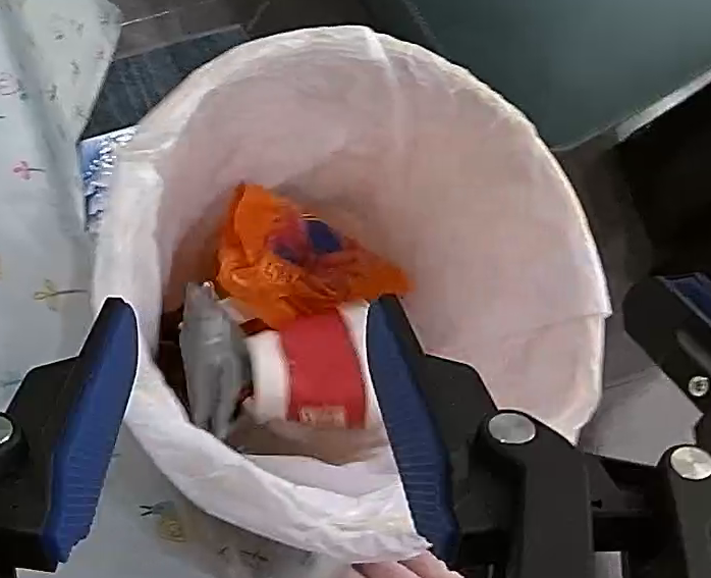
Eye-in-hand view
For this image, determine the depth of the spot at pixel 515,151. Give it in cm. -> Somewhere near 34.0 centimeters.
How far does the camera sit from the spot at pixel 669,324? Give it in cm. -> Close to 15.8 centimeters.
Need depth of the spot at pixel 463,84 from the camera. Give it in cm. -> Depth: 32.7 centimeters.
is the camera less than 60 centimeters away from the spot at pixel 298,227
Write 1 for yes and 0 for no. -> 1
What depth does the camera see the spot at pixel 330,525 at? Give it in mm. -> 231 millimeters, roughly.
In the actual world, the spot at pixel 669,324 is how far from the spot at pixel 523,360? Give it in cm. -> Straight line: 19.6 centimeters.
